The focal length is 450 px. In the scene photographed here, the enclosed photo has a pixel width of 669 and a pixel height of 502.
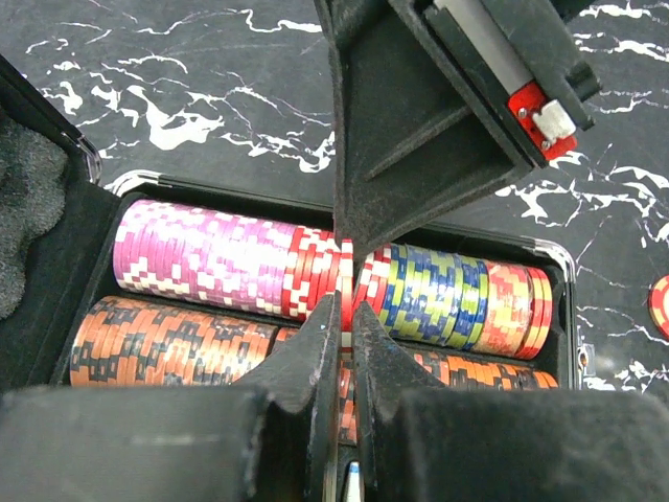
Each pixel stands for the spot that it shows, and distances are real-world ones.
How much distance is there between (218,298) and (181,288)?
0.015 metres

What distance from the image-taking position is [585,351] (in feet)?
0.708

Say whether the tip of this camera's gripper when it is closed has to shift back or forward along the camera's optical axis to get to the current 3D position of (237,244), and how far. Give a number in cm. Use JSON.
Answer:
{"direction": "forward", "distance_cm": 2.8}

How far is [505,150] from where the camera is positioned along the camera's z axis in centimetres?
11.5

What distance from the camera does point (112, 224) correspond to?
184mm

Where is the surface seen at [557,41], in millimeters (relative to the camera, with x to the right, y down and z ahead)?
(48, -45, 94)

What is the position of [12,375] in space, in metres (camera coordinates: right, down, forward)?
(-0.113, 0.044, 0.161)

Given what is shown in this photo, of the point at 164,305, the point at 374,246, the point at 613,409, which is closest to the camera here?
the point at 613,409

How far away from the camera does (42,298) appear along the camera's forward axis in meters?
0.173

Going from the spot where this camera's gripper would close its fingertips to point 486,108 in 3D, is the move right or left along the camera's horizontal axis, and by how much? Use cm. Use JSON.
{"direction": "right", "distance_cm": 3.4}

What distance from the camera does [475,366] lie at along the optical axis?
170 millimetres

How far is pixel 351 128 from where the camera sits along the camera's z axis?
0.472ft

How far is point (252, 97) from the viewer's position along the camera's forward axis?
0.263 m

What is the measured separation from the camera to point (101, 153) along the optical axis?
245 mm

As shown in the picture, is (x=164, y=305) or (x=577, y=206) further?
(x=577, y=206)

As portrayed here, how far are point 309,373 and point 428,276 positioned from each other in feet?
0.330

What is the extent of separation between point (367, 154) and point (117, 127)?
0.170 m

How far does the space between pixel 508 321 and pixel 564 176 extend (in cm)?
12.5

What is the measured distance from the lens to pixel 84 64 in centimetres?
26.6

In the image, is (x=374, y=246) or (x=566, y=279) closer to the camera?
(x=374, y=246)

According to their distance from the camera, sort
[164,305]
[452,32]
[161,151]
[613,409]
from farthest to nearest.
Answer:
[161,151]
[164,305]
[452,32]
[613,409]

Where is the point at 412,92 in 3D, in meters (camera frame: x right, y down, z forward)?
(0.023, -0.046, 0.130)

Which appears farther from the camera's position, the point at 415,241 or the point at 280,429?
the point at 415,241

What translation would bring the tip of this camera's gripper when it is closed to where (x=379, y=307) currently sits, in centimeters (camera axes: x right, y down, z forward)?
(1.4, 0.3, 2.7)

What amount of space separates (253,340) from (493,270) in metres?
0.099

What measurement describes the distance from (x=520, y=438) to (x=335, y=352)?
0.235 ft

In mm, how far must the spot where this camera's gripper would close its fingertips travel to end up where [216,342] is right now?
51
